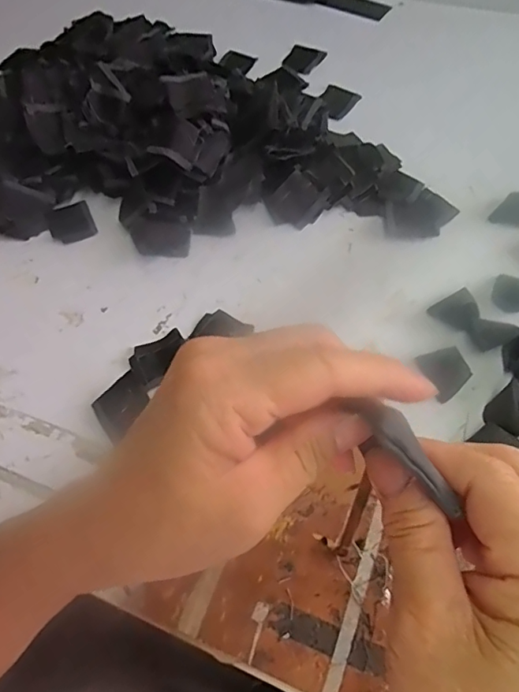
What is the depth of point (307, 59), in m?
0.659
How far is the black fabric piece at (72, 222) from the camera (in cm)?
53.5
